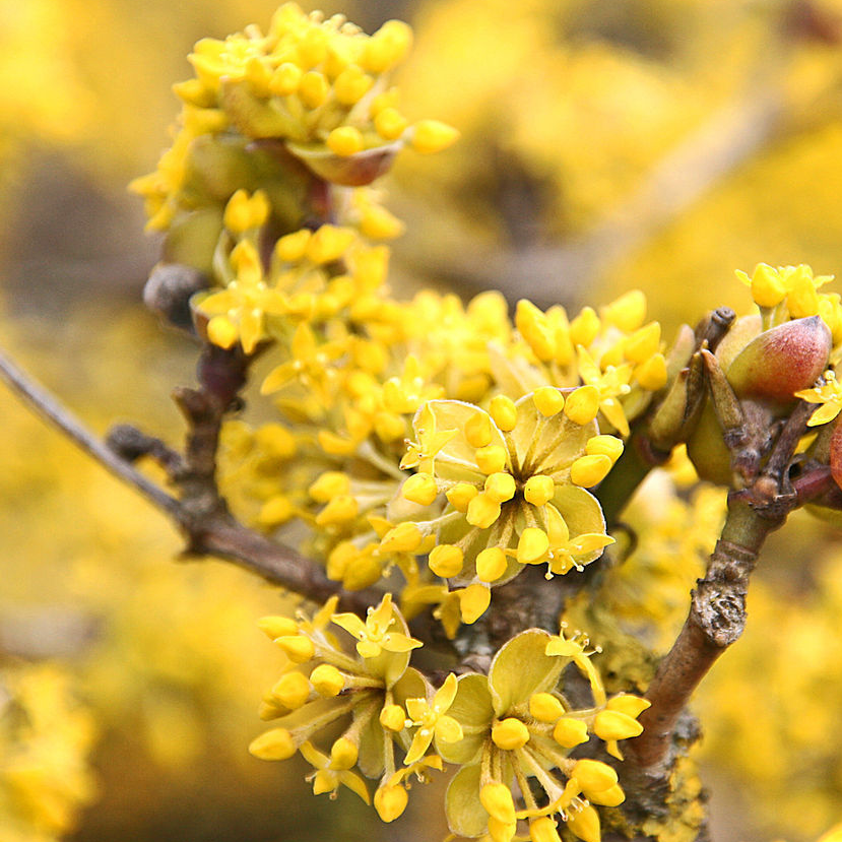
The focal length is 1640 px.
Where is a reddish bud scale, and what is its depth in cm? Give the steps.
Location: (781, 360)
Endpoints: (733, 389), (829, 331)
Apparent span = sqrt((829 - 733)**2 + (389 - 331)**2) = 112 px
True span ~ 1.0 cm
Distance from the camera = focal length * true span / apparent span = 1640 * 1.0 / 112 = 14.6 cm
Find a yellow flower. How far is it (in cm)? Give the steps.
Location: (507, 487)
Endpoints: (404, 482), (594, 497)
Apparent span = sqrt((594 - 404)**2 + (497 - 482)**2) = 191 px
True span ~ 1.8 cm
Distance from the camera = focal length * true span / apparent span = 1640 * 1.8 / 191 = 15.5 cm
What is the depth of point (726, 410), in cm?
15.3
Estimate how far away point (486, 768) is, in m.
0.15
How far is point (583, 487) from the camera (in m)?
0.15
